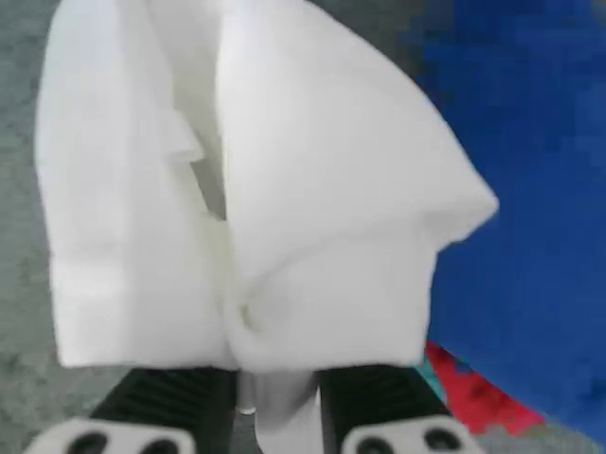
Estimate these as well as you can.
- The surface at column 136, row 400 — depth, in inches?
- Somewhere near 3.2in.
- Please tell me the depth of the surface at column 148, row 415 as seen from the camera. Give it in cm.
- Roughly 7.9cm from the viewpoint.
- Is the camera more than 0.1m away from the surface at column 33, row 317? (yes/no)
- Yes
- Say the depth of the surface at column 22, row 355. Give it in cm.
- 25.6cm.
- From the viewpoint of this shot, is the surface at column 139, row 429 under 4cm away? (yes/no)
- No
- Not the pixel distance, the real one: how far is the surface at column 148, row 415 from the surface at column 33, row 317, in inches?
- approx 8.6in
